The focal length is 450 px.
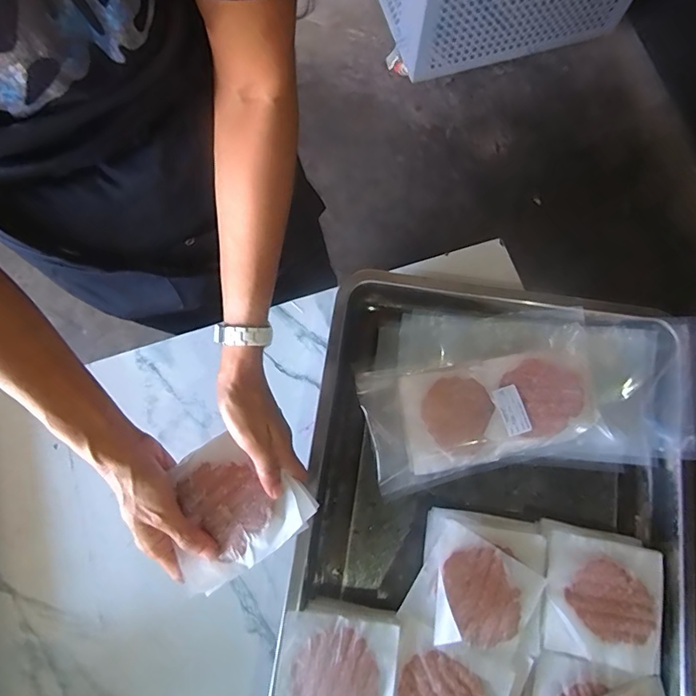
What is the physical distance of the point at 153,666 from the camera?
0.47 metres

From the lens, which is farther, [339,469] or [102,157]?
[339,469]

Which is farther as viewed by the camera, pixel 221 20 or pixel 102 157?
pixel 102 157

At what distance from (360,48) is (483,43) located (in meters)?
0.42

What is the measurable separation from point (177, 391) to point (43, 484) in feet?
0.58

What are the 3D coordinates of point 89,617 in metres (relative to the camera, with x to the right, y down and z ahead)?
(-0.272, 0.285, 0.478)

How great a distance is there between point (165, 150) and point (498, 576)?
1.575ft

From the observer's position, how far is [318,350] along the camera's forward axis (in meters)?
0.54

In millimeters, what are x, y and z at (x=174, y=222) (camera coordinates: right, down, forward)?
(-150, -108, 391)

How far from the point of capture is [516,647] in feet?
1.43

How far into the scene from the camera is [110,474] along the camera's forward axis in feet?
1.17

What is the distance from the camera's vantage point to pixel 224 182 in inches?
13.69

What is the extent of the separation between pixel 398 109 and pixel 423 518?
50.92 inches

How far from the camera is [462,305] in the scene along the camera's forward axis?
1.760 feet

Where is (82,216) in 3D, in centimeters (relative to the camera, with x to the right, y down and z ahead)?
(-20.8, -10.3, 35.5)

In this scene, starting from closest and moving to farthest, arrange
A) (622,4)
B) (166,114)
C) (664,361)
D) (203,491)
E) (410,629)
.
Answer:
(166,114) → (203,491) → (410,629) → (664,361) → (622,4)

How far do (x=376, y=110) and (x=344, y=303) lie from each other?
3.651ft

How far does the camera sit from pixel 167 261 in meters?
0.43

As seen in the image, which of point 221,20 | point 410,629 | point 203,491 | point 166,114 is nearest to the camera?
point 221,20

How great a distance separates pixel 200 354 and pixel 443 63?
116.1cm

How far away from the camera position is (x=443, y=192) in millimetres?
1375

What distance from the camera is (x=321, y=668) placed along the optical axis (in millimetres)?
421

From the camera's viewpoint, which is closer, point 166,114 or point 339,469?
point 166,114
